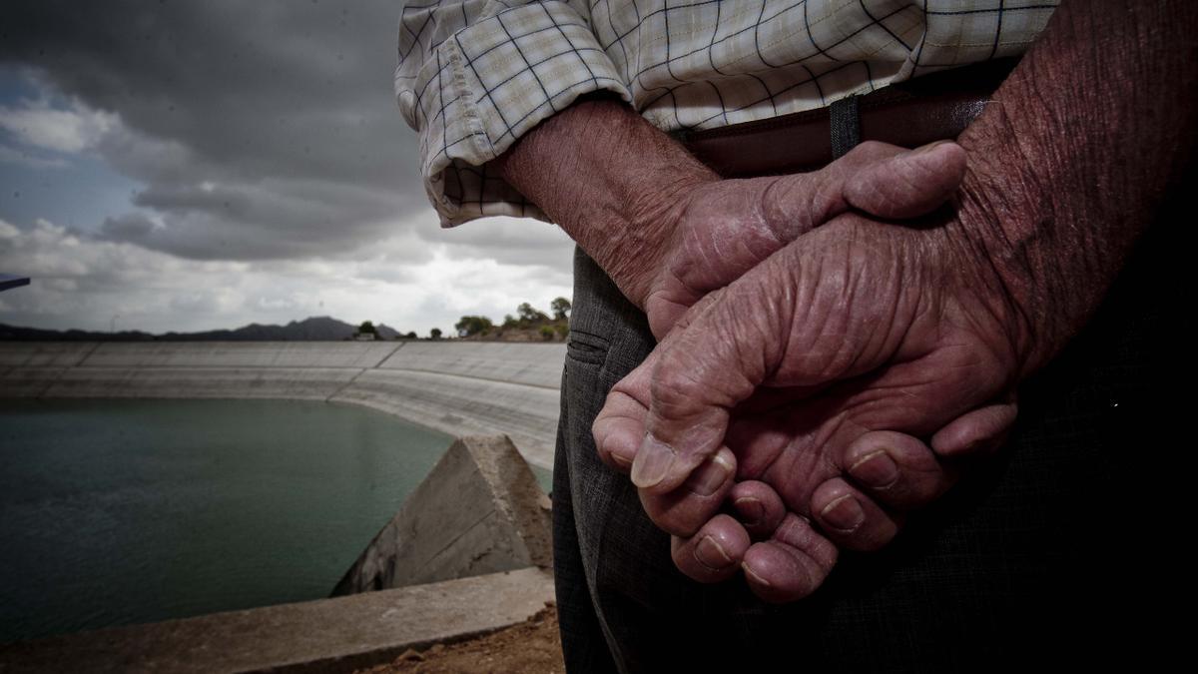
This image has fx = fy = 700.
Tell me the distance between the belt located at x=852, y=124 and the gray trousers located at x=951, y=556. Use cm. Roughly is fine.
About 24 cm.

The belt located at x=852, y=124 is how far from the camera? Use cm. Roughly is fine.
About 41 cm.

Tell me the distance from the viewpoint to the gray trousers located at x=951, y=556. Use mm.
About 357 mm.

